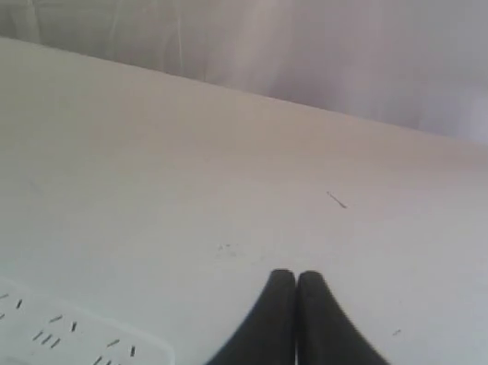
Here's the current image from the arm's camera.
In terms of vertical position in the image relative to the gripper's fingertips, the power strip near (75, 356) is further down.
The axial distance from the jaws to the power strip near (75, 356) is 84 millimetres.
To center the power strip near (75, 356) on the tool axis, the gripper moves 108 millimetres left and 90 millimetres down.
